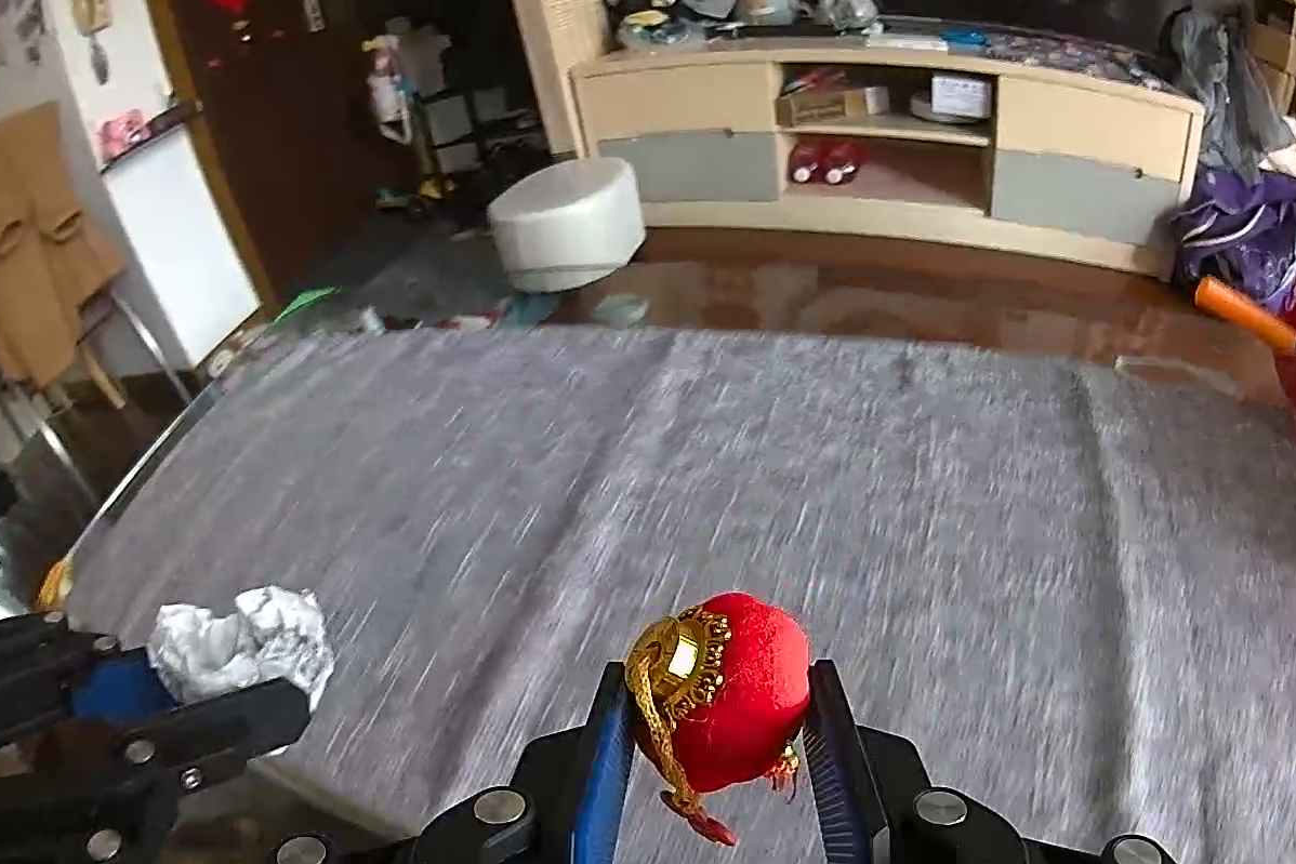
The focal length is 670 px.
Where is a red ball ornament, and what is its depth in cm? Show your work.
Position in the image: (716, 680)
Endpoints: (636, 735), (807, 705)
Span in the image = sqrt((807 - 636)^2 + (735 - 705)^2) = 174 px
Real span: about 2.9 cm
Distance = focal length * real span / span in the image = 670 * 2.9 / 174 = 11.2 cm
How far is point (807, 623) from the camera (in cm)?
32.1
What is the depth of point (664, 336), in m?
0.51
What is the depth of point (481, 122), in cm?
182.1
